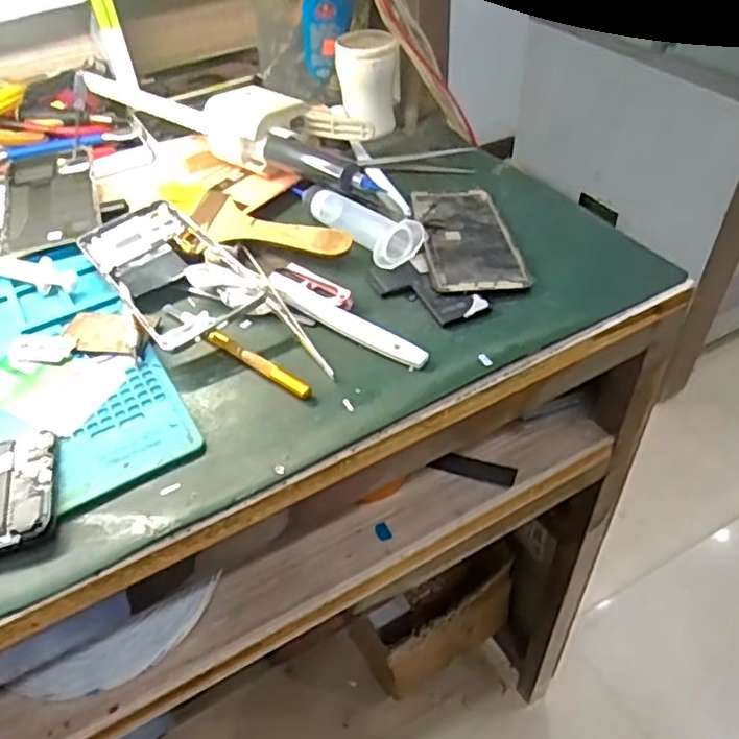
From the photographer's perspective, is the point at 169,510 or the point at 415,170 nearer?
the point at 169,510

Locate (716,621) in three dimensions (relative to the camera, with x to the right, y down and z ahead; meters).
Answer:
(0.560, 0.407, 1.066)

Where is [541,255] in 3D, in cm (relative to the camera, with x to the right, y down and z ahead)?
(12.4, -8.2, 47.5)

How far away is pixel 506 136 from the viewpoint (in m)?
1.464

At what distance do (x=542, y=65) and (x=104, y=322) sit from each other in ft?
3.912

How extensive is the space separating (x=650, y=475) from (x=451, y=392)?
944 mm

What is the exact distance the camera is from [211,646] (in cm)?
43.9

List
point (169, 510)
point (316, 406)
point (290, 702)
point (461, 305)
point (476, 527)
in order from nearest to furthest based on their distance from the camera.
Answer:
point (169, 510) → point (316, 406) → point (461, 305) → point (476, 527) → point (290, 702)

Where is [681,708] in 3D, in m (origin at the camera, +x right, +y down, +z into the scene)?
(0.451, 0.491, 0.956)

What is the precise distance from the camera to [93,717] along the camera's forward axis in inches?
16.17

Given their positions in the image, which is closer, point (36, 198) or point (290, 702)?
point (36, 198)

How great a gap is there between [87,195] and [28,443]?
0.275 metres

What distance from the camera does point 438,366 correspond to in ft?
1.309

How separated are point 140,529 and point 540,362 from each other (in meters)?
0.246

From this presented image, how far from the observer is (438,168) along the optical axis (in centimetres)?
57.1

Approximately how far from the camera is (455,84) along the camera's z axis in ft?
4.650

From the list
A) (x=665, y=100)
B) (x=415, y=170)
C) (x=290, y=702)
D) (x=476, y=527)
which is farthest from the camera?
(x=665, y=100)

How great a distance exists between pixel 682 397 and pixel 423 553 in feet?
3.452

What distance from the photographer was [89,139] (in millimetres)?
615

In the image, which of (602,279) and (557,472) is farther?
(557,472)

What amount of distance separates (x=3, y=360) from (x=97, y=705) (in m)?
0.225

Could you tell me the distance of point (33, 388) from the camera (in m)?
0.405

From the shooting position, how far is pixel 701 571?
3.712ft
